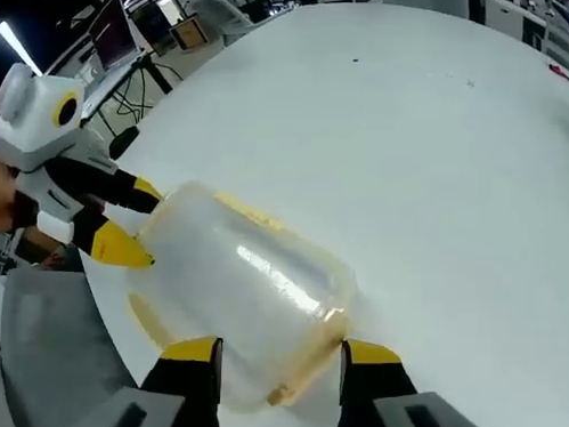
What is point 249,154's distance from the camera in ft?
1.002

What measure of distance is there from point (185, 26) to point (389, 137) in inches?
188.39

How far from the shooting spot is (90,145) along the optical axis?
16.8cm

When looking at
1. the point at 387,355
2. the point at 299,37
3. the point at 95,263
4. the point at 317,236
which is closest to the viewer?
the point at 387,355

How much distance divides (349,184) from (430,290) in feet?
0.420

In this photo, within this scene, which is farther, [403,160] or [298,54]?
[298,54]

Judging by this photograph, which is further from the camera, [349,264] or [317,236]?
[317,236]

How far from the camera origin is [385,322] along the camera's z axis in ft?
0.531

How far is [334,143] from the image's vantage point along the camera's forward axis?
0.883ft

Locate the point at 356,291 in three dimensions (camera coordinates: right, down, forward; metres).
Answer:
(0.059, 0.063, 0.182)

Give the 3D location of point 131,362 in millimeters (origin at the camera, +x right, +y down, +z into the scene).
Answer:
(-182, 178, 204)

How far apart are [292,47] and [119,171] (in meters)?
0.484

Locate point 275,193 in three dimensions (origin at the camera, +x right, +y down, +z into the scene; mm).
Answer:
(-10, -21, 258)

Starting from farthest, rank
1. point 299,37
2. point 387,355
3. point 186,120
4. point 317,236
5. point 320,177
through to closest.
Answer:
point 299,37
point 186,120
point 320,177
point 317,236
point 387,355

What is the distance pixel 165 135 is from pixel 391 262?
45.6cm

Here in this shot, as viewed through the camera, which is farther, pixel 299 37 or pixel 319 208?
pixel 299 37

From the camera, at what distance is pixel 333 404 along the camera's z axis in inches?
5.50

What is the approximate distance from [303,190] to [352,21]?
0.594 metres

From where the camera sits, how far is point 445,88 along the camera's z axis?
264 mm

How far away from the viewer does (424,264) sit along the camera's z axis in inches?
6.83

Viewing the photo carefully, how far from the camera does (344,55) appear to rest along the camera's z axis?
1.248 feet

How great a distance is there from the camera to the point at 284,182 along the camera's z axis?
262 mm

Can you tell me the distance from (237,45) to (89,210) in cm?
72.8
